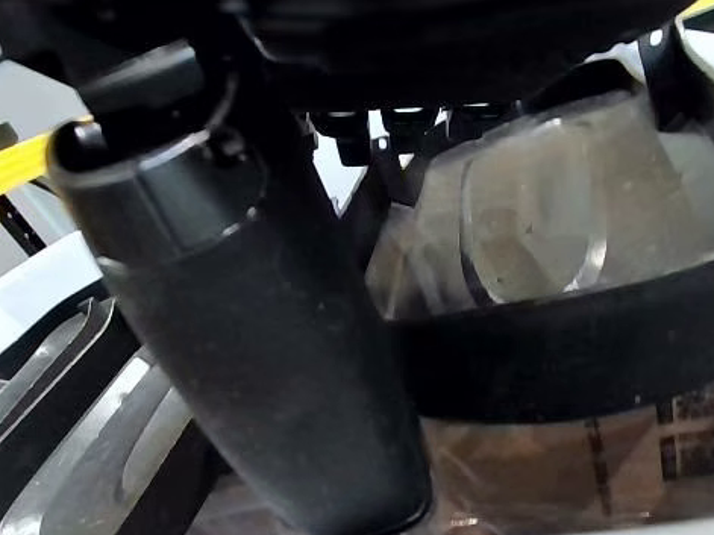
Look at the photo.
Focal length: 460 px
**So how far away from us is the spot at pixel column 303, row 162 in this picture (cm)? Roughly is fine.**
7 cm

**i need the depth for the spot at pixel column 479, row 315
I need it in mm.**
88 mm

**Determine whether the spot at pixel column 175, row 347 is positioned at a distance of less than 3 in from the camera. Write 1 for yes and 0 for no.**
1

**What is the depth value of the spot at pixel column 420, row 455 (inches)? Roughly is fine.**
4 in

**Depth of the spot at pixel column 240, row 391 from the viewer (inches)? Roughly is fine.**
3 in

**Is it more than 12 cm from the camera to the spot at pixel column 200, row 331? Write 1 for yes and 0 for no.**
0

